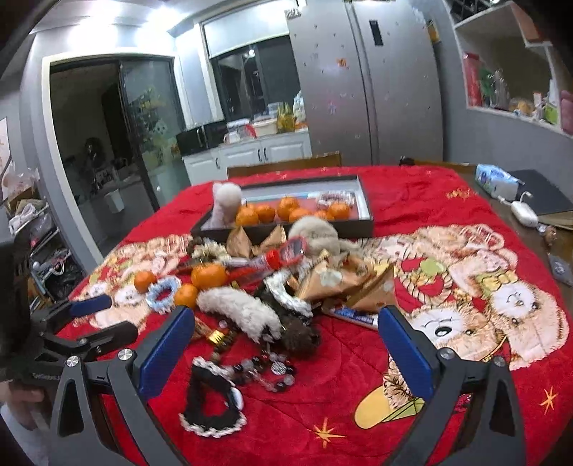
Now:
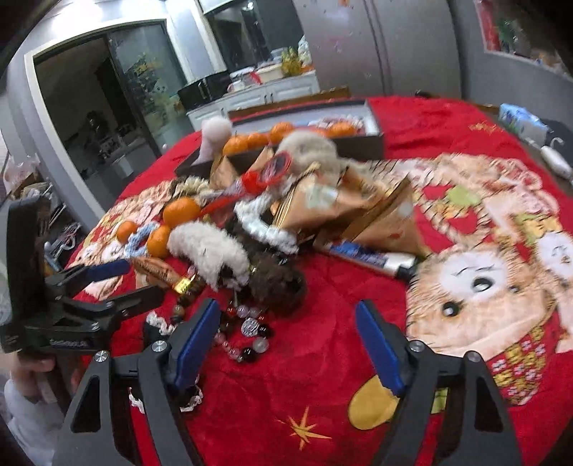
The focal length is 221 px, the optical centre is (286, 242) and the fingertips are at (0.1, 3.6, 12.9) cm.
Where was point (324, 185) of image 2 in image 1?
[332, 269]
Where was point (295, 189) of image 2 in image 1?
[312, 271]
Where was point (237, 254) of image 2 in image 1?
[273, 318]
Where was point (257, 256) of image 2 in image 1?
[286, 319]
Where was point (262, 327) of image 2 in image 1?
[289, 367]
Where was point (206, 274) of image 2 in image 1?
[250, 331]
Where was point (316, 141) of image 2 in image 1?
[323, 228]
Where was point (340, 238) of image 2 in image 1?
[341, 305]
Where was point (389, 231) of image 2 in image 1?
[376, 301]
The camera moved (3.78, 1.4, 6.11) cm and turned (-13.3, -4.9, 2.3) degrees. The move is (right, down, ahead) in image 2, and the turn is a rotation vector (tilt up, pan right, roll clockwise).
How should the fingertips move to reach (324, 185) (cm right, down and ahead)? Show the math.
Match in image 1: (332, 269)
Lens distortion: too large to triangulate
Depth: about 14.8 cm
Right of the camera: about 2.7 cm
Down from the camera: about -4.0 cm
Offset = (right, down, depth) - fingertips = (2.7, -4.0, 14.8) - (0.1, 3.6, 12.9) = (2.6, -7.6, 1.9) cm
If I closed now, would that point be between the fingertips? no
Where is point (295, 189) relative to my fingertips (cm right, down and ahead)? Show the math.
Match in image 1: (312, 271)
Lens distortion: small
Corrected for the turn = (312, 271) rotated by (13.3, 4.9, -2.3) degrees = (332, 218)
Disparity in x = 332 - 295 = 37 px
Pixels from centre = 332 - 286 = 46 px
Depth = (focal length * move right - pixels from centre * move ahead) / disparity = (221 * 3.78 - 46 * 6.11) / 37 = (835.38 - 281.06) / 37 = 554.32 / 37 = 15.0 cm
Right of the camera = (x - centre x) * depth / focal length = (295 - 286) * 15.0 / 221 = 0.6 cm
Down from the camera = (y - centre y) * depth / focal length = (189 - 242) * 15.0 / 221 = -3.6 cm
Offset = (right, down, depth) - fingertips = (0.6, -3.6, 15.0) - (0.1, 3.6, 12.9) = (0.5, -7.2, 2.1) cm
If I closed now, would that point be between the fingertips? no
